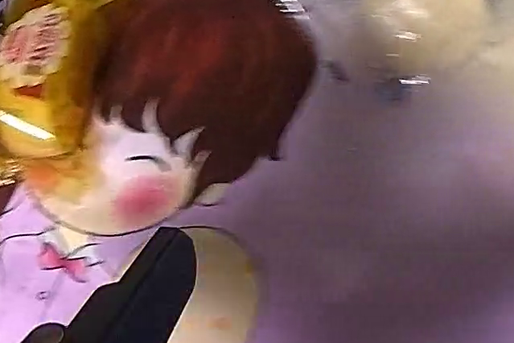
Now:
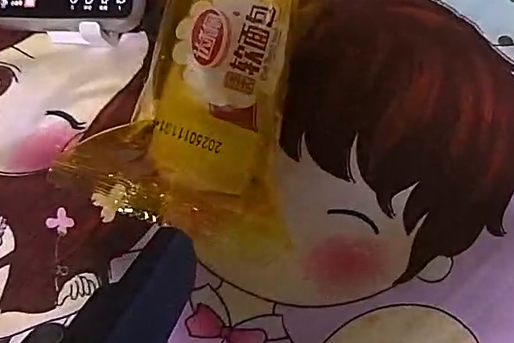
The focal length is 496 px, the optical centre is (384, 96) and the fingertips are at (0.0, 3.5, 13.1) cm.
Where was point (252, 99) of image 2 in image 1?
[41, 78]
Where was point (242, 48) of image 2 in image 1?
[36, 46]
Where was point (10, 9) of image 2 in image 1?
out of view
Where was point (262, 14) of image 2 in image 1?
[53, 19]
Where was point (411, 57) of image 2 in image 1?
[200, 26]
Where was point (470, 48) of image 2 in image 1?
[250, 6]
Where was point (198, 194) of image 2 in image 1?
[35, 161]
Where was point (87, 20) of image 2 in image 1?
out of view
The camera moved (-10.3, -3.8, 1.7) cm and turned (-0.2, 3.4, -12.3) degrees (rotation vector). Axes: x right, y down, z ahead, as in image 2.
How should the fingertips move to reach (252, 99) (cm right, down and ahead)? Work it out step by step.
Same point in image 1: (41, 78)
Lens distortion: too large to triangulate
Estimated depth ≈ 13.6 cm
Right of the camera = (x - centre x) × depth / focal length = (252 - 384) × 13.6 / 496 = -3.6 cm
Down from the camera = (y - centre y) × depth / focal length = (99 - 96) × 13.6 / 496 = 0.1 cm
From the fingertips = (right, down, depth) - fingertips = (-3.6, 0.1, 13.6) - (0.0, 3.5, 13.1) = (-3.6, -3.4, 0.5) cm
If I closed now, would that point be between the fingertips? no
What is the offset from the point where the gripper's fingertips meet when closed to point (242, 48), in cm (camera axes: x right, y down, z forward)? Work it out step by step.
Same point in image 1: (36, 46)
Lens distortion: too large to triangulate
Estimated depth ≈ 14.0 cm
Right of the camera = (x - centre x) × depth / focal length = (242 - 384) × 14.0 / 496 = -4.0 cm
Down from the camera = (y - centre y) × depth / focal length = (48 - 96) × 14.0 / 496 = -1.4 cm
From the fingertips = (right, down, depth) - fingertips = (-4.0, -1.4, 14.0) - (0.0, 3.5, 13.1) = (-4.0, -4.9, 0.9) cm
If I closed now, would that point be between the fingertips? no
